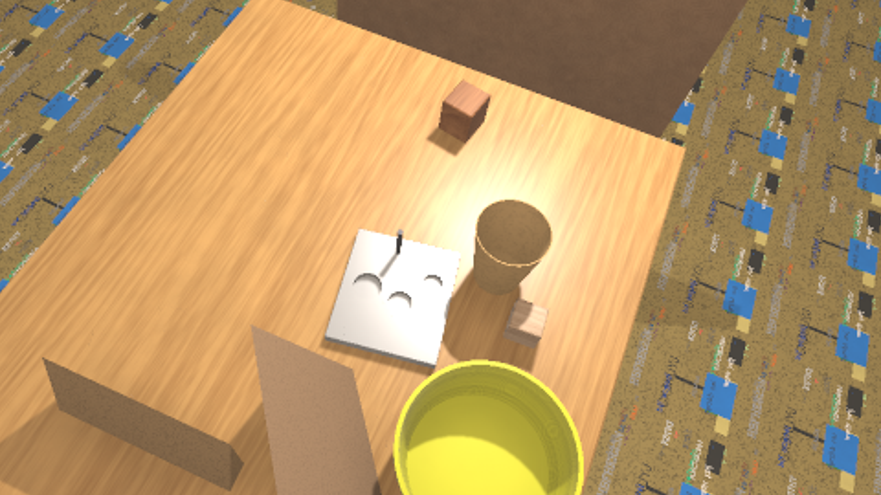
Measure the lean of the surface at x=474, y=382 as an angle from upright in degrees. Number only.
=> 13
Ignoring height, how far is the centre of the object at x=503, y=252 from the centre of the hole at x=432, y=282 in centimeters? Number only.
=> 6.3
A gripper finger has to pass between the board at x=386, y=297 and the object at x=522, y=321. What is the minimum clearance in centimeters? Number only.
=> 5.2
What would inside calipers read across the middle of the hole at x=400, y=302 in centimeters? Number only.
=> 2.1
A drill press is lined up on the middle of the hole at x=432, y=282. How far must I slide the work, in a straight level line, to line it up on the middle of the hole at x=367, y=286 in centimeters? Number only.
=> 5.9
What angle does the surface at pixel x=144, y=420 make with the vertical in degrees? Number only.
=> 17
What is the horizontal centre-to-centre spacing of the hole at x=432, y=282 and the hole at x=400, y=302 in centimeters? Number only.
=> 3.6
